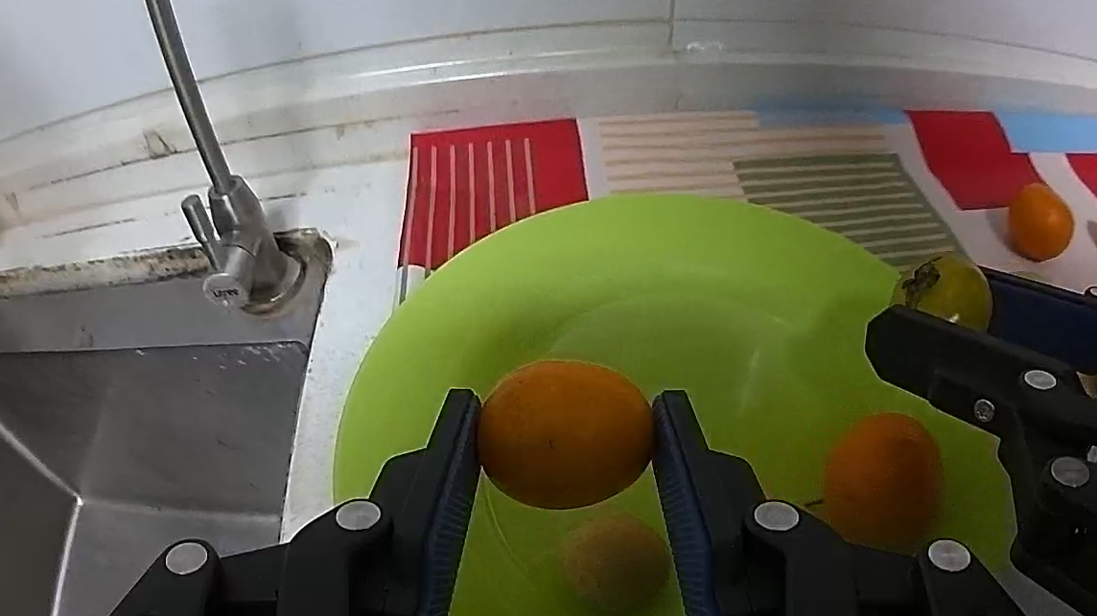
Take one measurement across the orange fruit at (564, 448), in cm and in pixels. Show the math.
True size ≈ 2.9 cm
Endpoints: (564, 361), (564, 508)
Size in pixels = 508 − 361 = 147 px
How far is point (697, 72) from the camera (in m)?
0.306
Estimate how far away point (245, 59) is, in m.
0.279
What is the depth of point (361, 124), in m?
0.302
